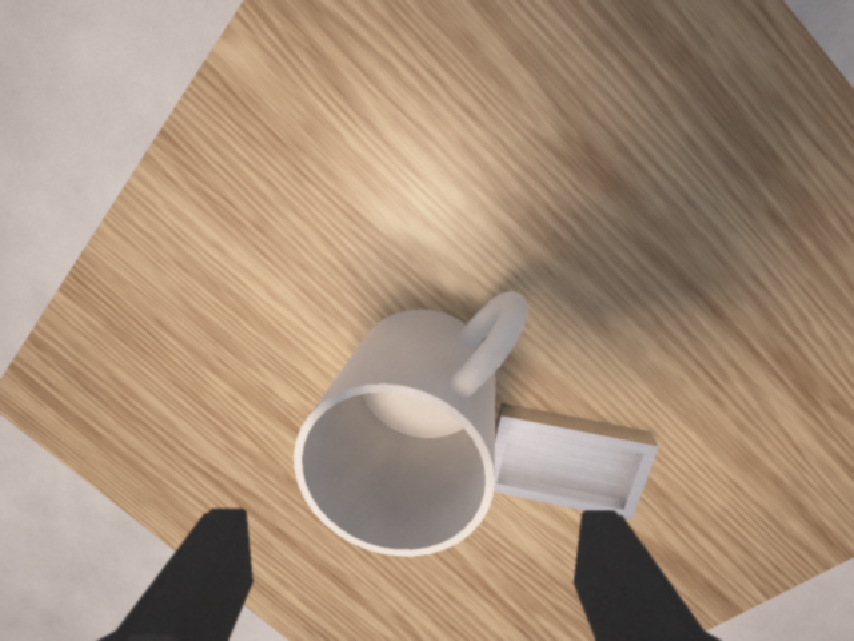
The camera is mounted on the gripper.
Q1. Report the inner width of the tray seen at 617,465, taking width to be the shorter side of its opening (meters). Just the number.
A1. 0.035

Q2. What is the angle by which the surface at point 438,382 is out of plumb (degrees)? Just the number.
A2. 0

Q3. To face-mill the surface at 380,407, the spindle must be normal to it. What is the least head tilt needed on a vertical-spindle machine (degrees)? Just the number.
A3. 1

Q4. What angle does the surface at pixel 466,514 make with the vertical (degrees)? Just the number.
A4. 1

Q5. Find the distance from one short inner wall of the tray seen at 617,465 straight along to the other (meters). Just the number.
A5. 0.066

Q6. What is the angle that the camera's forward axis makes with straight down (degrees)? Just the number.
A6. 21

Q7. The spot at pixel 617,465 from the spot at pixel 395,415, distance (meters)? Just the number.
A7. 0.117

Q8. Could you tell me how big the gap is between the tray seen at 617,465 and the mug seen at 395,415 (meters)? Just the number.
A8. 0.005

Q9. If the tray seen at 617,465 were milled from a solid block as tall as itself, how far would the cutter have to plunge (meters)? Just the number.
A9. 0.008

